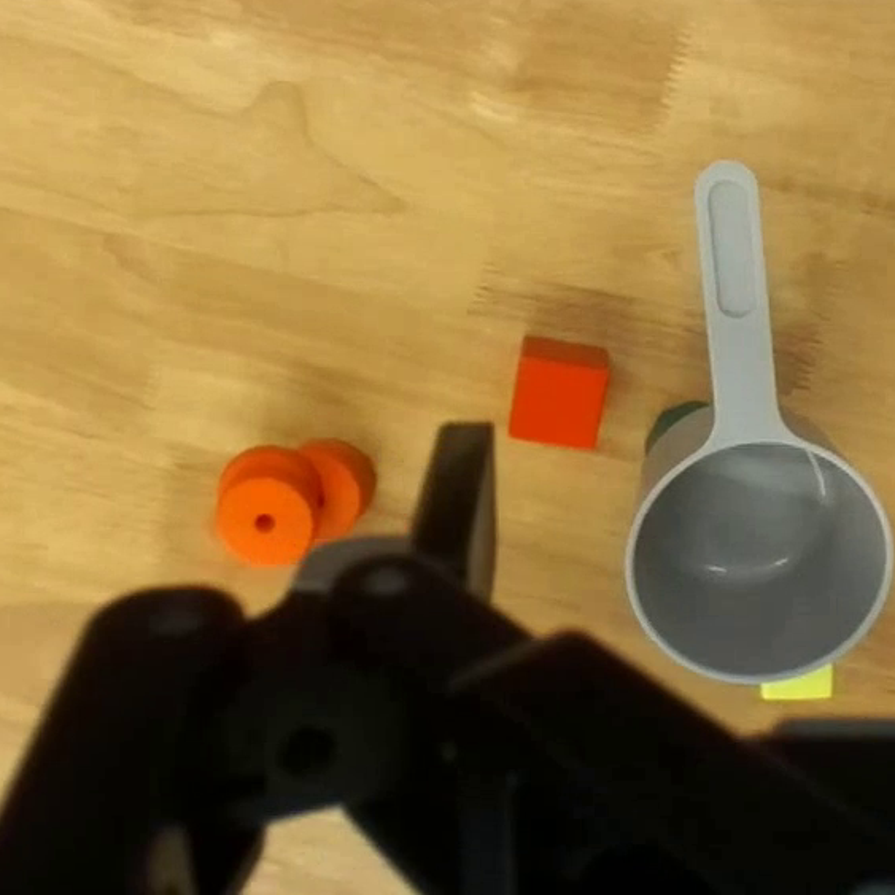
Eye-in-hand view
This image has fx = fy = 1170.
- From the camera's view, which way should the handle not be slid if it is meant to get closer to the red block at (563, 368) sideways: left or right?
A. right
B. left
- A.
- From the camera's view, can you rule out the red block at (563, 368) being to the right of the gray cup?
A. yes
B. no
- A.
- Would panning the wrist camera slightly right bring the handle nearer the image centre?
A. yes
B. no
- A.
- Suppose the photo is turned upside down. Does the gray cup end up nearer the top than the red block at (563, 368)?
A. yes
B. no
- A.
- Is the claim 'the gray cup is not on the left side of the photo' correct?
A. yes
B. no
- A.
